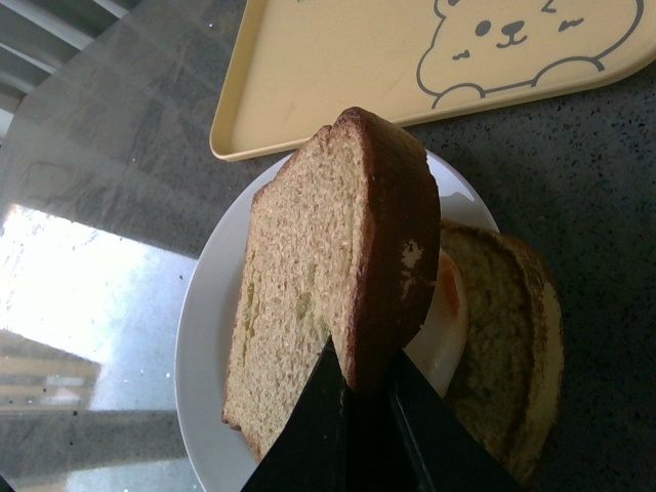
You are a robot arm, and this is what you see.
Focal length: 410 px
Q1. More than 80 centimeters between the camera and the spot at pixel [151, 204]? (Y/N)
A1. N.

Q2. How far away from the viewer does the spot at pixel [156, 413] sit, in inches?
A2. ~11.8 inches.

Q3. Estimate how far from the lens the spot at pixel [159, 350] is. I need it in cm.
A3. ~32.2 centimeters.

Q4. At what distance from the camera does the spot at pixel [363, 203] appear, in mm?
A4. ~83 millimeters.

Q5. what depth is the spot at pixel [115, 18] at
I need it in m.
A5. ~0.676 meters.

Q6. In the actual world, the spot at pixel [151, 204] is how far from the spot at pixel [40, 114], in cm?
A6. ~60.9 centimeters.

